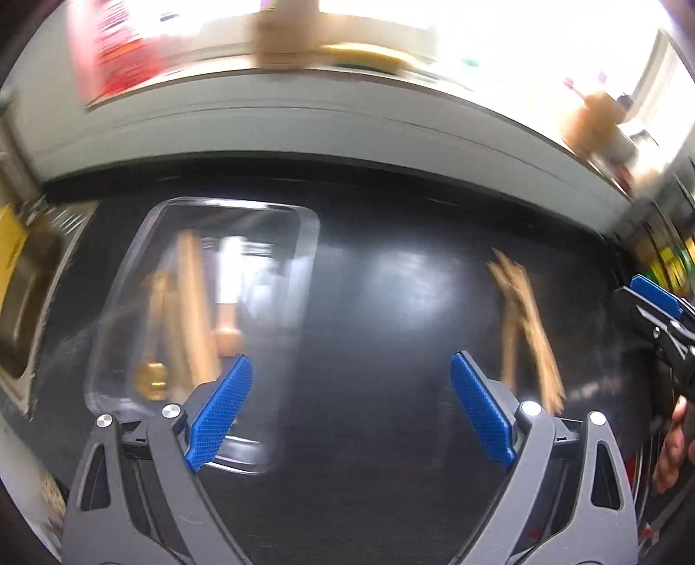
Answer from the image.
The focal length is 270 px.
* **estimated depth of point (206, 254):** 29.3 cm
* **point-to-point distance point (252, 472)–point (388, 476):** 12.8 cm
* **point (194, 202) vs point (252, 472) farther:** Point (194, 202)
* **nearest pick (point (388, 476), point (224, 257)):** Point (388, 476)
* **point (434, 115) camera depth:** 29.0 cm
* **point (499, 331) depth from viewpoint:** 30.1 cm
